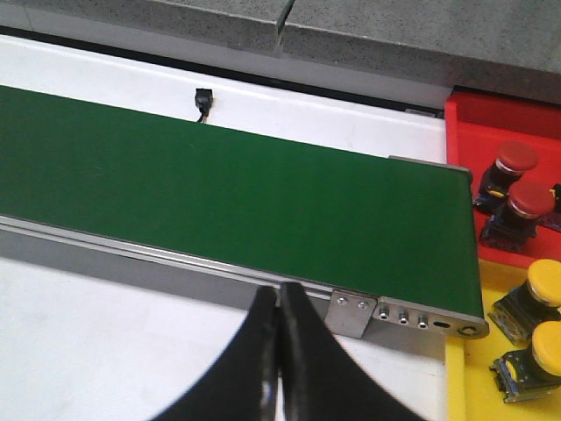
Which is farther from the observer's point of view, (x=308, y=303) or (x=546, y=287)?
(x=546, y=287)

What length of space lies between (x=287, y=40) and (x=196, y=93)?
13.0 centimetres

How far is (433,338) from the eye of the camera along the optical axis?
370 millimetres

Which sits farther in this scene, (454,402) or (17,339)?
(17,339)

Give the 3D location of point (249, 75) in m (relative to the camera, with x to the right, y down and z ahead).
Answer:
(-0.039, -0.170, 0.593)

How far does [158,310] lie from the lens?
37.6cm

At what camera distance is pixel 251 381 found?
7.0 cm

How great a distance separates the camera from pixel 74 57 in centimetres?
60.6

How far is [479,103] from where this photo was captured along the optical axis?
53.6 cm

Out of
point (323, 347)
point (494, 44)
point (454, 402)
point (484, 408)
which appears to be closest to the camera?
point (323, 347)

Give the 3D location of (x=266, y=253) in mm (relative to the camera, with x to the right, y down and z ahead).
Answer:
(-9, 41, 336)

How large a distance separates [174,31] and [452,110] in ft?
1.184

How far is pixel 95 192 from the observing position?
36.5cm

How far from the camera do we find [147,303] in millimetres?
380

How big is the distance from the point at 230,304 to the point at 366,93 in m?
0.341

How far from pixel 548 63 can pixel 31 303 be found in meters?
0.583

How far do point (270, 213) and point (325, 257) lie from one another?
0.197 feet

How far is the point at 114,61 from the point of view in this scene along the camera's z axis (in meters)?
0.605

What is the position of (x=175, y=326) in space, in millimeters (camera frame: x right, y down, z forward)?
(-87, 107, 368)

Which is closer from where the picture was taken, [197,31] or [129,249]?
[129,249]

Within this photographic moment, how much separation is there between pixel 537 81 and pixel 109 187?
1.540 feet

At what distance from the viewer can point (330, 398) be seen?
0.214 feet

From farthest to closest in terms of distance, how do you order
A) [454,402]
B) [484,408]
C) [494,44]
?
[494,44] > [484,408] > [454,402]
